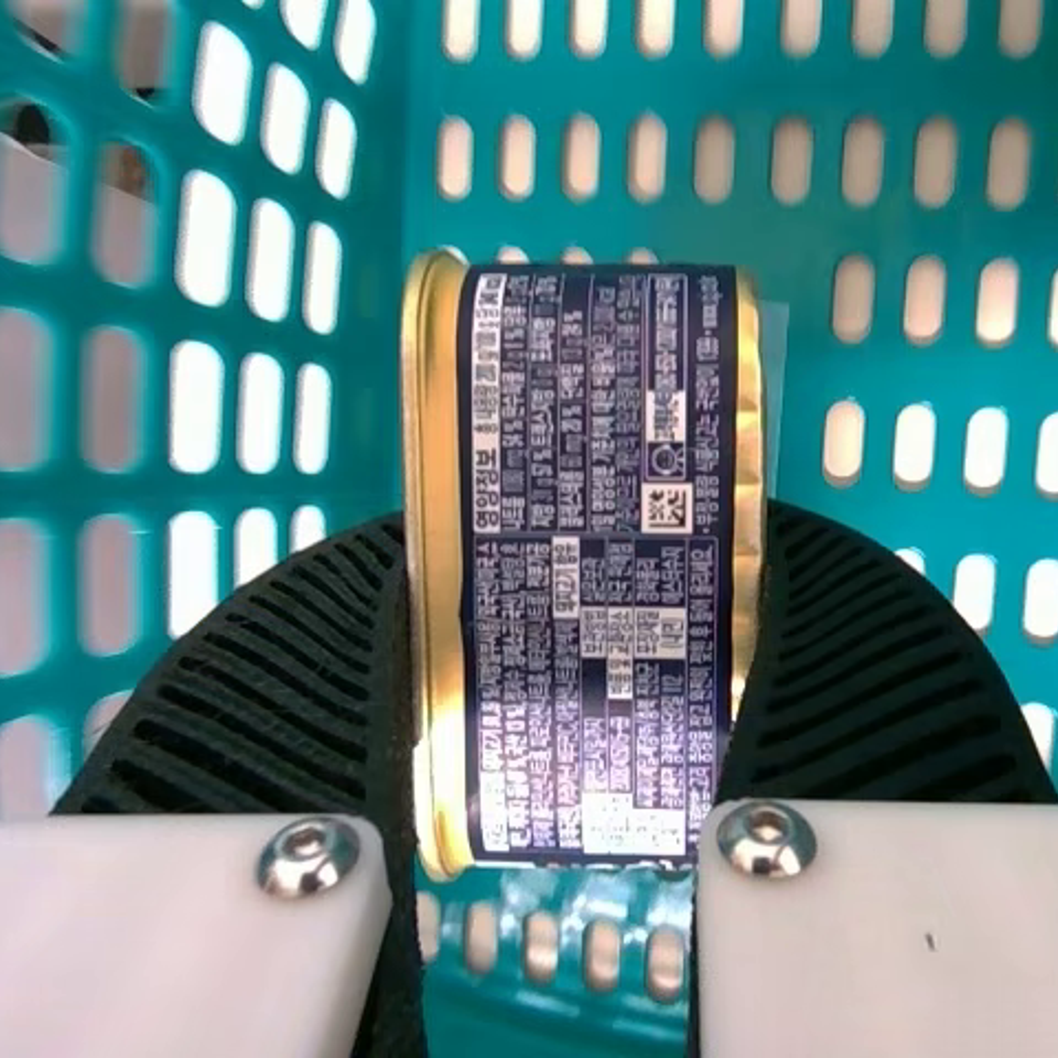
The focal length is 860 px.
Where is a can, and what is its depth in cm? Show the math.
Location: (587, 430)
Edge pixels: (578, 265), (596, 862)
Span in pixels = sqrt((596 - 578)^2 + (862 - 265)^2) = 597 px
True span ≈ 7.9 cm
Depth = focal length * true span / span in pixels = 860 * 7.9 / 597 = 11.4 cm
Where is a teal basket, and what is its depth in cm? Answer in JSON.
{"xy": [1041, 225], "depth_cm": 21.8}
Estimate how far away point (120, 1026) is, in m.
0.054
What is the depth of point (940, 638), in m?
0.100
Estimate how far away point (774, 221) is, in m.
0.227
